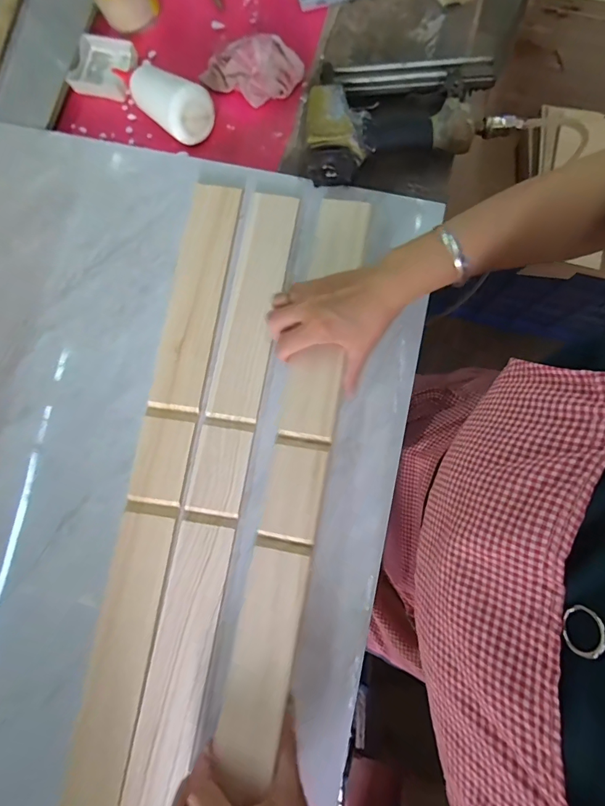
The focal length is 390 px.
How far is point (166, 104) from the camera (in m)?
0.465
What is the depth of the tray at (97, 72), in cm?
52.8
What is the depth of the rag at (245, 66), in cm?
50.4
